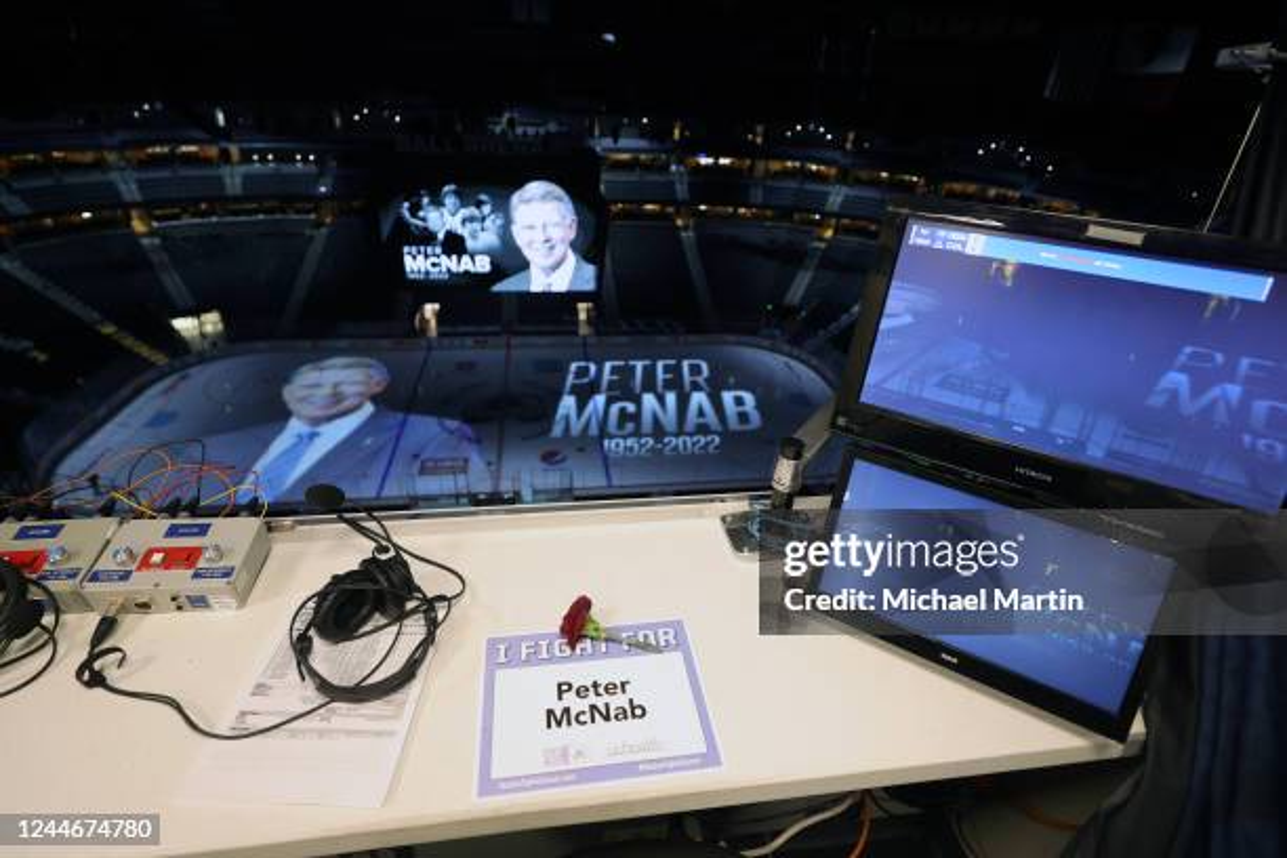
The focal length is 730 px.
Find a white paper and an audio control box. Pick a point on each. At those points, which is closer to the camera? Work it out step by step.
White paper: at (318, 739), depth ~ 81.9 cm
Audio control box: at (177, 566), depth ~ 99.7 cm
Compare the depths: 81.9 < 99.7
Answer: white paper
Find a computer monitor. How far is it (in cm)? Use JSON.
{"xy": [1046, 562], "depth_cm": 94.0}
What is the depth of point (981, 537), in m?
0.976
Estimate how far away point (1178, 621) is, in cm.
85.3
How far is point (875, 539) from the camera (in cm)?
101.8
